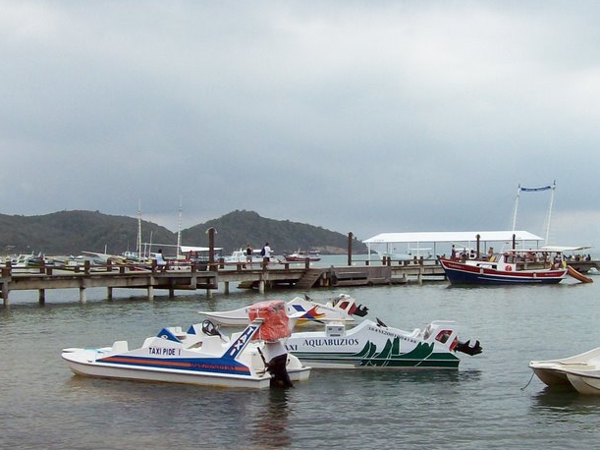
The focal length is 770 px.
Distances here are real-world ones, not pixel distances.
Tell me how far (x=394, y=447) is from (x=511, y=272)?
196 ft

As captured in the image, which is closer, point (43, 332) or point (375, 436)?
point (375, 436)

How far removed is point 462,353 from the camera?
22.2m

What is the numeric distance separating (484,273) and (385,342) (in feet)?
166

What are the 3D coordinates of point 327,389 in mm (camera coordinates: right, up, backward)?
(619, -3698, -17220)

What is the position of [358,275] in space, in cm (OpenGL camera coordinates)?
(506, -437, -6604)

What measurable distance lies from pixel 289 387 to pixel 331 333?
3527 mm

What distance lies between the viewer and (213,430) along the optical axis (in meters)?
13.0

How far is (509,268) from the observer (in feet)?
227

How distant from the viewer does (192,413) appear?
1448 centimetres

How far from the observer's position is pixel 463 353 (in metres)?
21.6

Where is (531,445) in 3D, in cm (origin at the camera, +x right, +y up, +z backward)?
(363, -346, -1196)

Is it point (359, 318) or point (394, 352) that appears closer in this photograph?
point (394, 352)

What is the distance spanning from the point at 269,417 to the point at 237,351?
9.52 feet

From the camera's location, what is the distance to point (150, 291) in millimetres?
50083

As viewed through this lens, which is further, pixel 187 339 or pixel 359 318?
pixel 359 318

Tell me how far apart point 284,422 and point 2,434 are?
4725mm

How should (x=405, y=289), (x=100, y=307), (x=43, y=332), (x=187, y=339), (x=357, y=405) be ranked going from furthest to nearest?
(x=405, y=289) > (x=100, y=307) > (x=43, y=332) > (x=187, y=339) > (x=357, y=405)

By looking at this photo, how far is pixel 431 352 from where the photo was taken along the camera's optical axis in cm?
2011

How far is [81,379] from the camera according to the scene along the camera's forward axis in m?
18.0

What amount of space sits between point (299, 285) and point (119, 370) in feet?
138

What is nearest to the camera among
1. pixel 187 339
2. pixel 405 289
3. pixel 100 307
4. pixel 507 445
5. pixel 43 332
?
pixel 507 445

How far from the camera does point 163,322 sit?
34.5 m
